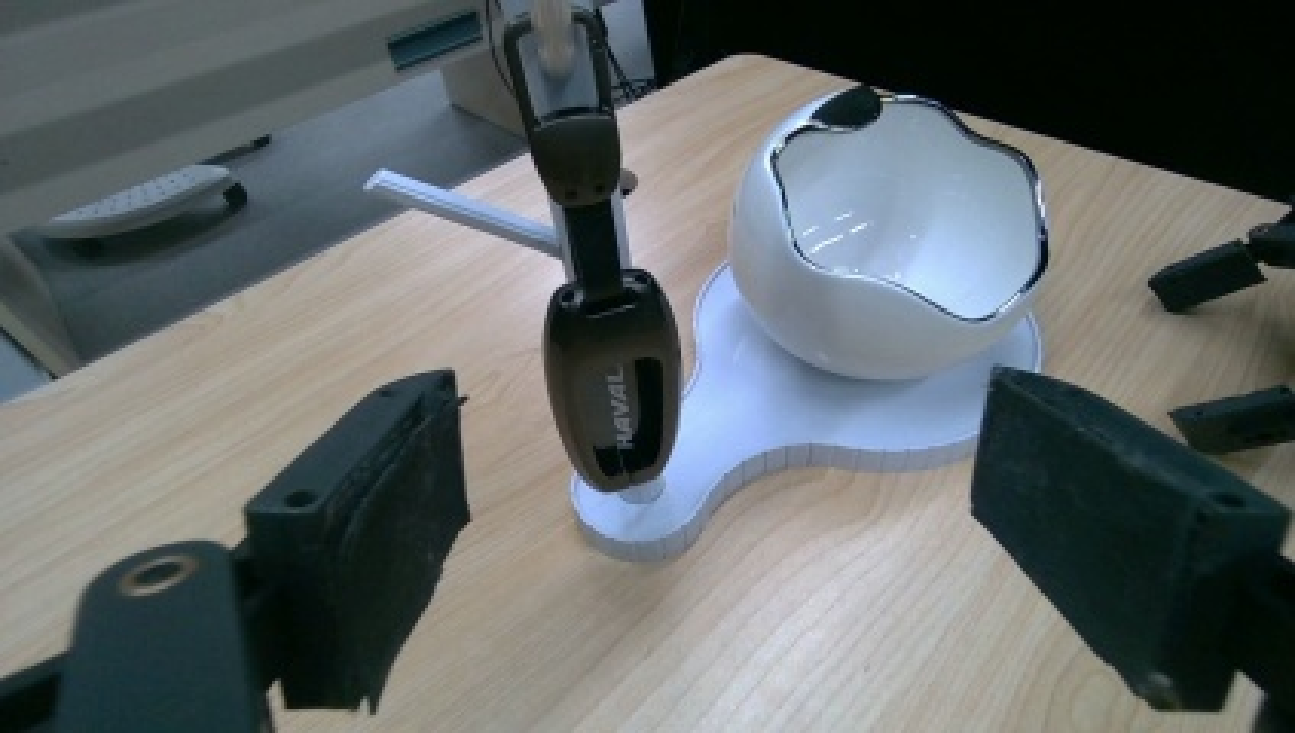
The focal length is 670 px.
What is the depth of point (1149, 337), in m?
0.33
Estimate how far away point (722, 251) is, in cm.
40.9
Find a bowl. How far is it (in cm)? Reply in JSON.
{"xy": [887, 224], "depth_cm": 33.6}
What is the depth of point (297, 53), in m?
1.23
